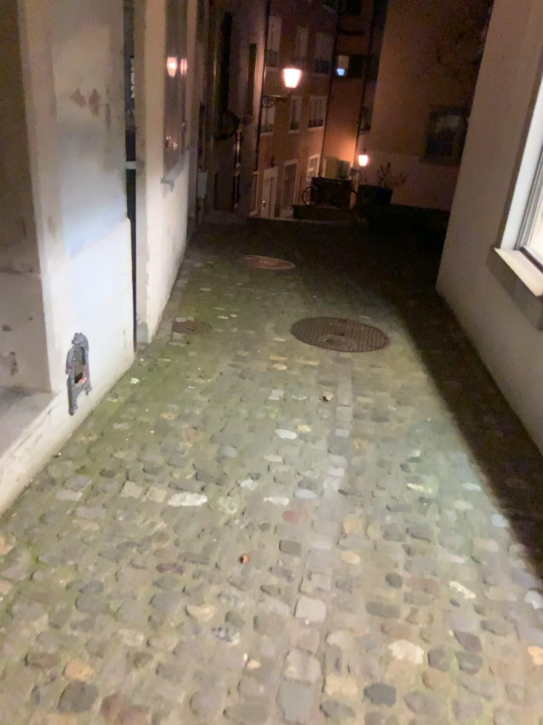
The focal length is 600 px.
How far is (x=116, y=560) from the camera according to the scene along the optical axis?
5.99ft

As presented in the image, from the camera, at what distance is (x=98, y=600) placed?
1669 millimetres

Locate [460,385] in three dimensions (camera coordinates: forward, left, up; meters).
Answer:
(3.50, -1.12, -0.18)

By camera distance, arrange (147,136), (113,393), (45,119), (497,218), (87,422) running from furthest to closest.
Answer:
(497,218) > (147,136) > (113,393) > (87,422) > (45,119)

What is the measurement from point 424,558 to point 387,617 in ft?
1.06

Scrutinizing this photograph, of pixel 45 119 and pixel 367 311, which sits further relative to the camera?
pixel 367 311

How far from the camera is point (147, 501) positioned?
2.13 metres

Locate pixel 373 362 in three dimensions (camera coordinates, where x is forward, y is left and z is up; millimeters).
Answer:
(3740, -646, -50)

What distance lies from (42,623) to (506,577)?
4.61ft

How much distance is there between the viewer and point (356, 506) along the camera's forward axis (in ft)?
7.34

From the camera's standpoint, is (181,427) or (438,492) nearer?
(438,492)

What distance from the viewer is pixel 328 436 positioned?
2.76 meters

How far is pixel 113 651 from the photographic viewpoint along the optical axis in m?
1.51

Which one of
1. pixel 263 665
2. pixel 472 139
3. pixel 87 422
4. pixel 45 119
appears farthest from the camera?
pixel 472 139

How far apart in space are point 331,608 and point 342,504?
0.55m

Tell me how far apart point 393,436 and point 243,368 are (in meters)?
1.00

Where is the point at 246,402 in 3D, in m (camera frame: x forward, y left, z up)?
(3.01, 0.12, -0.24)

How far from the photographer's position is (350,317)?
4.58m

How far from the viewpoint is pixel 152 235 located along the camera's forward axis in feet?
11.4

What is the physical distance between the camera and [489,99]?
13.5 feet

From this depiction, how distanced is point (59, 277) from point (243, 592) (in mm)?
1304

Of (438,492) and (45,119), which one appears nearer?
(45,119)

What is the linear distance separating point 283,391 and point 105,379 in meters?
0.92
